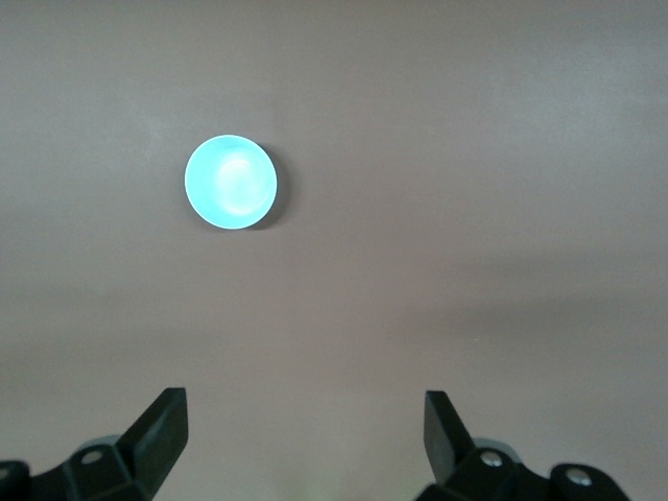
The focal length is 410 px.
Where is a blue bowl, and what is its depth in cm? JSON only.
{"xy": [231, 172], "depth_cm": 55.4}
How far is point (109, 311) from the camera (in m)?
0.600
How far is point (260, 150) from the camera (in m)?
0.515
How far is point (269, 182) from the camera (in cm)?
54.4
